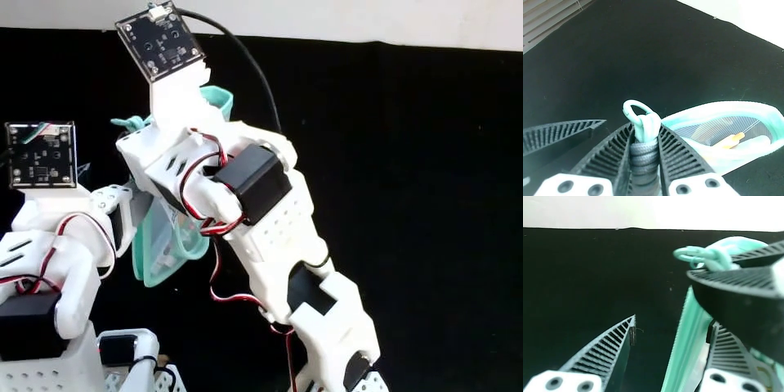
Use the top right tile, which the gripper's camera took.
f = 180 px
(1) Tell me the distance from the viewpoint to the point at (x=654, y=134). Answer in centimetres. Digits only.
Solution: 11.0
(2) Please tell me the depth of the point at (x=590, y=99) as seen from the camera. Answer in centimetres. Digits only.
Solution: 42.7
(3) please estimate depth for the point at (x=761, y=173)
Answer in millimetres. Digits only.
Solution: 314
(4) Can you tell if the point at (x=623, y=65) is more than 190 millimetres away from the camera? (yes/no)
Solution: Yes
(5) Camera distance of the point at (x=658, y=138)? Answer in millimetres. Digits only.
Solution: 109
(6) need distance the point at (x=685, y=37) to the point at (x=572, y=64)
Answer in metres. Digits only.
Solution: 0.306
